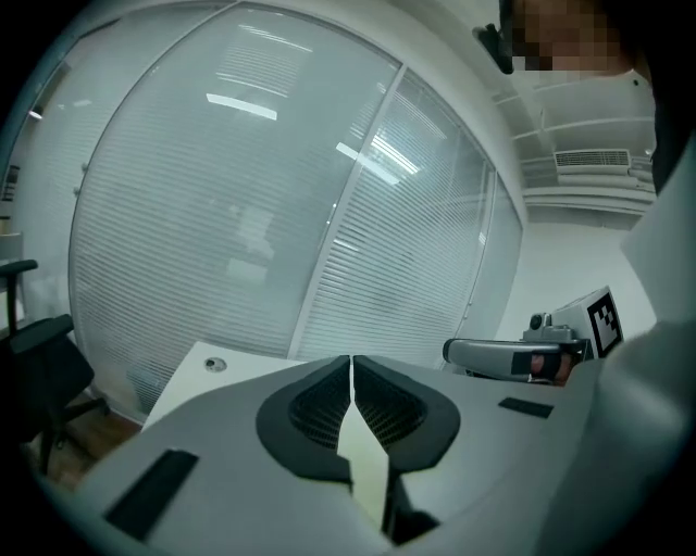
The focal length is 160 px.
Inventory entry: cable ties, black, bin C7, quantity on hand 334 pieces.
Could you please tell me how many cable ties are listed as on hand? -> The entry lists 334 pieces on hand.
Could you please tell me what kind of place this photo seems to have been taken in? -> It appears to be an indoor office with glass partitions.
How far into the scene is the surface at column 494, row 280, counting from the camera? Use centimeters. Format: JSON -> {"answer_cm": 116.6}
Please give distance of the table at pixel column 206, row 367 from the surface at column 365, row 299. Use centimeters. Format: JSON -> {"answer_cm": 59.3}
Determine whether the surface at column 227, row 167 is positioned at a distance of less than 20 centimetres from the camera. Format: JSON -> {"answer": false}
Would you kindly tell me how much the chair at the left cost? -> Sorry, the photo can't show its price.
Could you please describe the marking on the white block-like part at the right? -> A black-and-white square marker pattern.
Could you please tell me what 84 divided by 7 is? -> 84 divided by 7 is 12.
